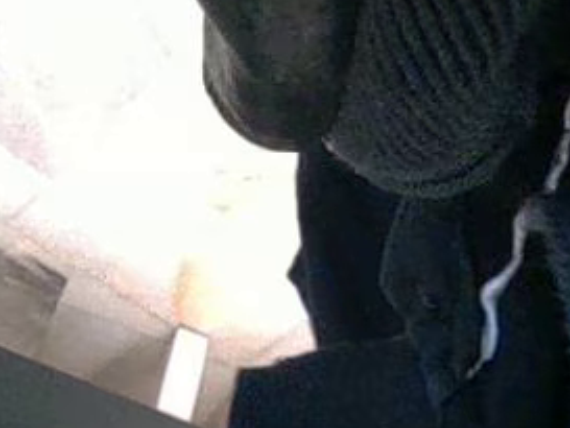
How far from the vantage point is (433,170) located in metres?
0.074

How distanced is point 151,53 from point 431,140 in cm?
73.8

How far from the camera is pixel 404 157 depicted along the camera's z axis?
2.85 inches

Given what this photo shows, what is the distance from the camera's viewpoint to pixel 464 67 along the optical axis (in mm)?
61

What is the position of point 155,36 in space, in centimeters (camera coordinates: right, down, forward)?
(-11.9, -16.4, 76.9)

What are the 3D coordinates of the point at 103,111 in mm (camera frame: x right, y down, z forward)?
(-177, -101, 822)

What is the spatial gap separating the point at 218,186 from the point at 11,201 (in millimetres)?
226

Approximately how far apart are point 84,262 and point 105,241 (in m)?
0.040

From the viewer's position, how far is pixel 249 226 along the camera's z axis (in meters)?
0.876

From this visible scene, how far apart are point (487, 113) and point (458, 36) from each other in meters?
0.010

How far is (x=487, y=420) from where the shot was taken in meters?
0.110

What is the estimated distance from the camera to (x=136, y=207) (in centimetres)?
88.1

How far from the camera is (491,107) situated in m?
0.067

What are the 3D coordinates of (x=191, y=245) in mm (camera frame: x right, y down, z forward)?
(-100, 33, 898)

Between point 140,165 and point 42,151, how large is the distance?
101 mm

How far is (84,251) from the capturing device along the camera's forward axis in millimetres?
917

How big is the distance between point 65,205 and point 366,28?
861mm

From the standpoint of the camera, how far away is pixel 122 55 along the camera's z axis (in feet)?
2.568
